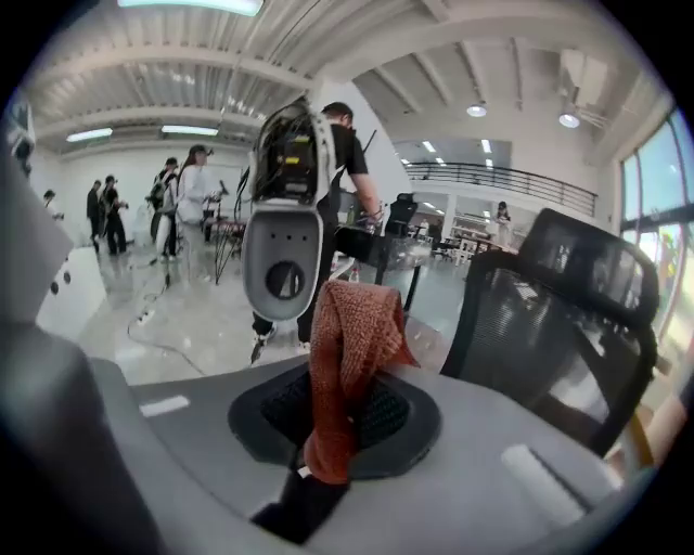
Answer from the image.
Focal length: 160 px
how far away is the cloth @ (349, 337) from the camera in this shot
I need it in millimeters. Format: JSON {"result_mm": 79}
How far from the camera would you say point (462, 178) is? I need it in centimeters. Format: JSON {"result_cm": 457.3}
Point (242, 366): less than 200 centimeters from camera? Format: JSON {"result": true}
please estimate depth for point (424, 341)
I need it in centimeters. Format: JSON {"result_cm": 115.3}
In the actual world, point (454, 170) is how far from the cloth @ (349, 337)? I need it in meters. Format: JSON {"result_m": 7.223}
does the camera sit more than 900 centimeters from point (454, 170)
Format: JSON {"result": false}
